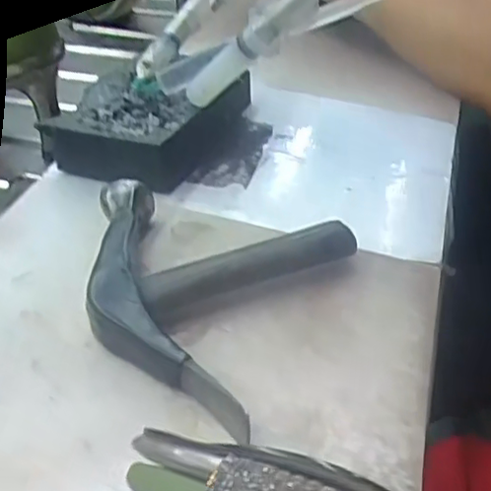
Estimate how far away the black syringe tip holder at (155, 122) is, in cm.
43.1
